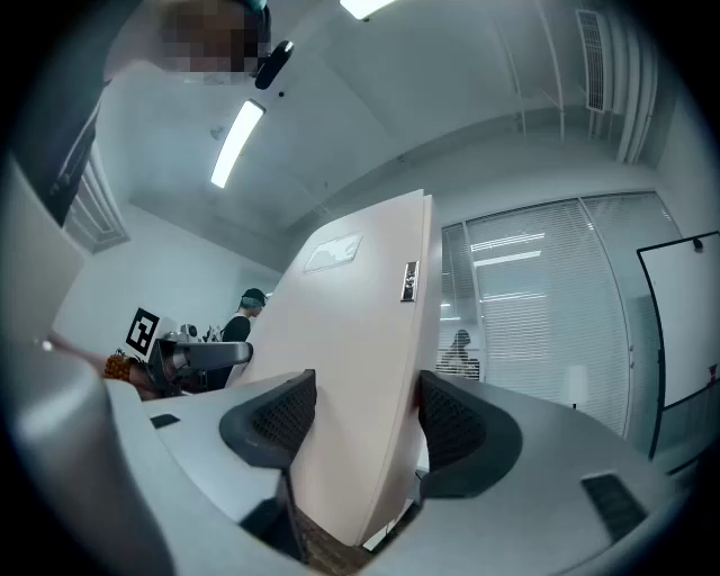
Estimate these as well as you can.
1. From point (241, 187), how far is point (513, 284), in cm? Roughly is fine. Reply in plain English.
The segment joining point (241, 187) and point (513, 284) has a length of 366cm.
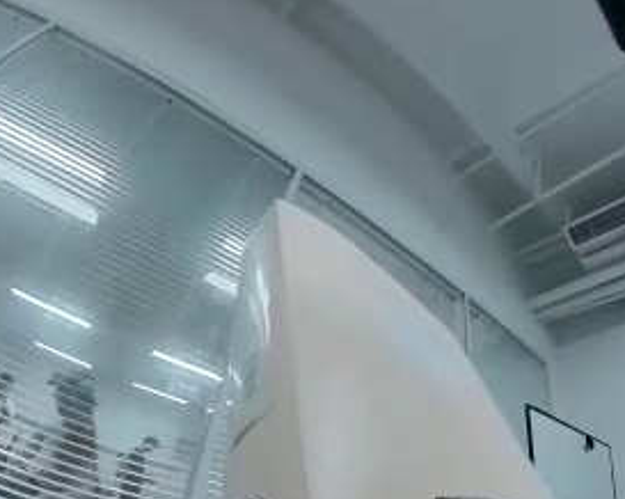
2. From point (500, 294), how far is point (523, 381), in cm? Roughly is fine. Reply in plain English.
The segment joining point (500, 294) and point (523, 381) has a length of 56cm.
